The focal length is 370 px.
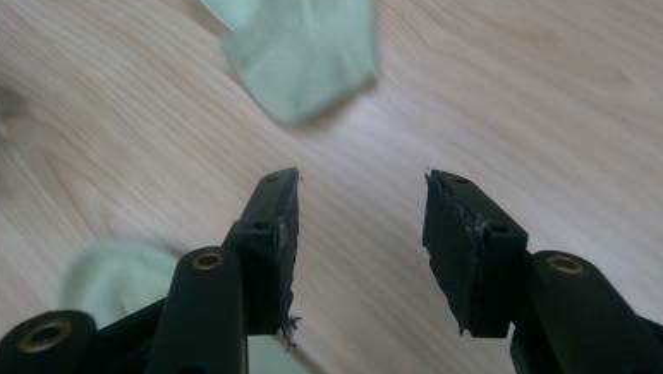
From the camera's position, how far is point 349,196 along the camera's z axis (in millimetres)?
181

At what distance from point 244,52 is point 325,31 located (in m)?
0.046

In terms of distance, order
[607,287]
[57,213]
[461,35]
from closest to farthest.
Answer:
[607,287]
[57,213]
[461,35]

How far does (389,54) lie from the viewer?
0.203m

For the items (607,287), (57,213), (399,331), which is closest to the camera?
(607,287)

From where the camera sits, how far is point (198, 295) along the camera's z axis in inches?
2.43

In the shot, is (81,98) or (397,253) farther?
(81,98)

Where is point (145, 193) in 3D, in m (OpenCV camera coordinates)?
(-0.094, 0.003, 0.186)

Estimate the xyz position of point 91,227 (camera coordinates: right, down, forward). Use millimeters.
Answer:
(-119, 20, 182)

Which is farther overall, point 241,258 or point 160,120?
point 160,120

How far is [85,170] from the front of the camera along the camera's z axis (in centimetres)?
19.1

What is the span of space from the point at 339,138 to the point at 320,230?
0.159ft

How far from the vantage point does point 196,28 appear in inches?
8.40

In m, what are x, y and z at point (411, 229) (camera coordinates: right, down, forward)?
(0.037, 0.020, 0.176)

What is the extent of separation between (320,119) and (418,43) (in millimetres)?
70

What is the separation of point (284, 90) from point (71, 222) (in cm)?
12.6

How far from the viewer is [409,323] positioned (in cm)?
16.4

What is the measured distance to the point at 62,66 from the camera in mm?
210

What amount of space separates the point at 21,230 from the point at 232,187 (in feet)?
0.356

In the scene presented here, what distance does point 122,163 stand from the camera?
191 mm

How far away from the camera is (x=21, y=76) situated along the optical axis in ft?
0.686

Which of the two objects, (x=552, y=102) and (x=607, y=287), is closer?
(x=607, y=287)

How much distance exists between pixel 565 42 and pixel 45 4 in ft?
1.001
